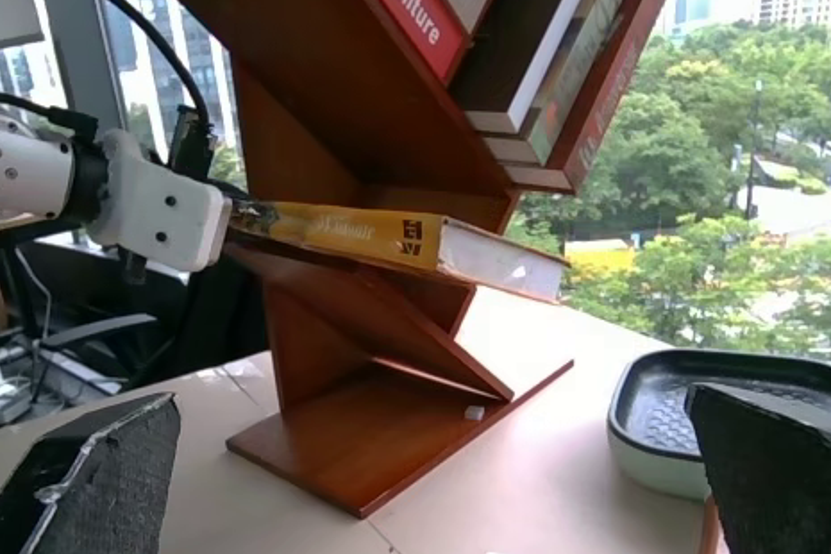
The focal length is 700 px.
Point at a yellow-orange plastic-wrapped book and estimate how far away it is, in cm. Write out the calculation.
Position in the image: (401, 240)
Edges: (392, 267), (404, 213)
Span in the image = √((404 - 392)² + (267 - 213)²) = 55 px
Physical span ≈ 2.8 cm
Depth = focal length · physical span / span in the image = 700 · 2.8 / 55 = 35.6 cm
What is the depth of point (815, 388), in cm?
49.2
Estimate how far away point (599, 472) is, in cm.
49.0
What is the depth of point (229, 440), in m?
0.56
